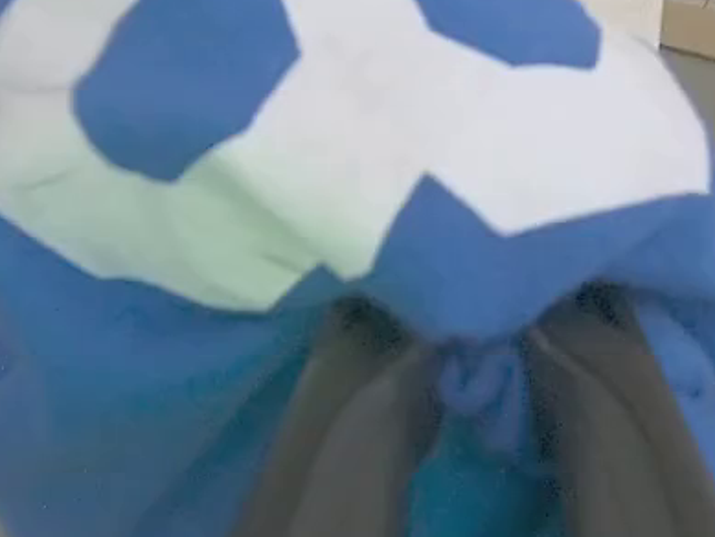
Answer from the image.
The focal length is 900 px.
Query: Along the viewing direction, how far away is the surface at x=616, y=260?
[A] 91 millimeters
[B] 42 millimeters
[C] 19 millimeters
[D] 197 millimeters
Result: A
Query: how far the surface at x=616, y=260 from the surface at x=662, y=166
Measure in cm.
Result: 1.1 centimeters
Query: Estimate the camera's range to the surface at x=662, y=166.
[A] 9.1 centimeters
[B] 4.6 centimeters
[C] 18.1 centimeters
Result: A
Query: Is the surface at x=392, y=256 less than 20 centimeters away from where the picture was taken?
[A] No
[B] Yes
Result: B
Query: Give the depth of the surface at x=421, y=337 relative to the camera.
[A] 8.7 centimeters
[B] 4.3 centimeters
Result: A
